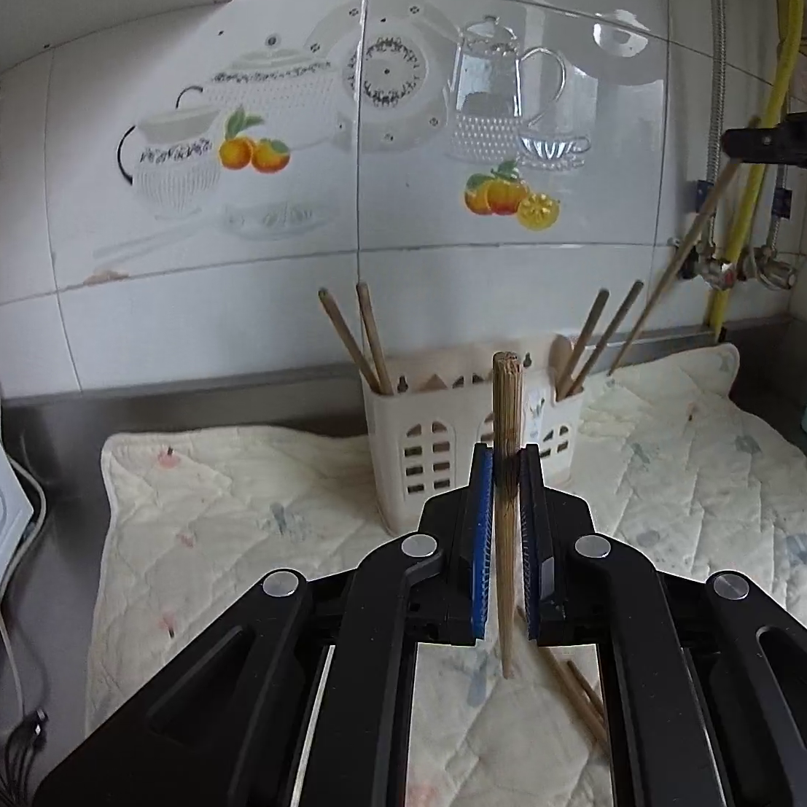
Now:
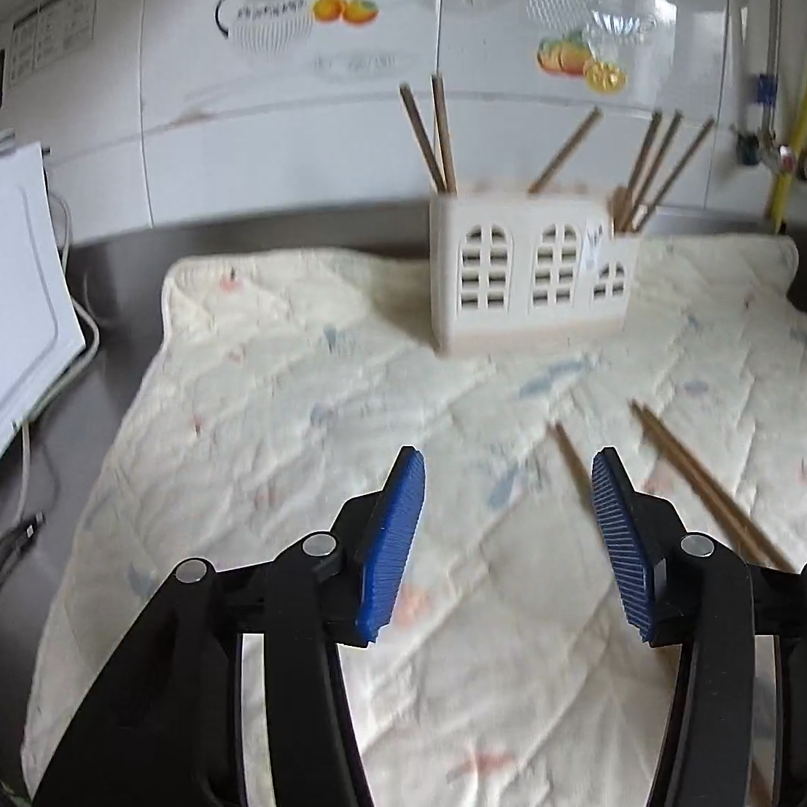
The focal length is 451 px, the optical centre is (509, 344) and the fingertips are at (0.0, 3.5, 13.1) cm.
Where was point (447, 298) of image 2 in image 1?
[393, 489]
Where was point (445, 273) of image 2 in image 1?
[387, 466]
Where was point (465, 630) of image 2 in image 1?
out of view
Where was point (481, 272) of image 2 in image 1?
[425, 462]
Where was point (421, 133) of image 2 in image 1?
[347, 339]
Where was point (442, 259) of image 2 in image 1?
[384, 453]
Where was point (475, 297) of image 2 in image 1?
[421, 484]
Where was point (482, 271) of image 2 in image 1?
[425, 461]
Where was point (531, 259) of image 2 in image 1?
[474, 444]
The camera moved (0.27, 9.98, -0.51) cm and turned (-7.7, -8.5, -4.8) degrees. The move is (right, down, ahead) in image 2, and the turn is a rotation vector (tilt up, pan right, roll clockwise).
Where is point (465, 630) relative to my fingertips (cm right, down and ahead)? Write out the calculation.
Same point in image 1: out of view, so can't triangulate
Estimated depth ≈ 18.5 cm
Right of the camera ≈ -2.1 cm
Down from the camera ≈ 13.9 cm
Offset = (right, down, depth) - fingertips = (-2.1, 13.9, 18.5) - (0.0, 3.5, 13.1) = (-2.1, 10.4, 5.4) cm
Between the fingers? no
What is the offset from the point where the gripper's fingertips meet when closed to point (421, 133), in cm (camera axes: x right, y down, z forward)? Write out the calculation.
Same point in image 1: (347, 339)
Lens distortion: too large to triangulate
Estimated depth ≈ 28.7 cm
Right of the camera ≈ -6.1 cm
Down from the camera ≈ -14.8 cm
Offset = (right, down, depth) - fingertips = (-6.1, -14.8, 28.7) - (0.0, 3.5, 13.1) = (-6.1, -18.3, 15.6) cm
Between the fingers? no
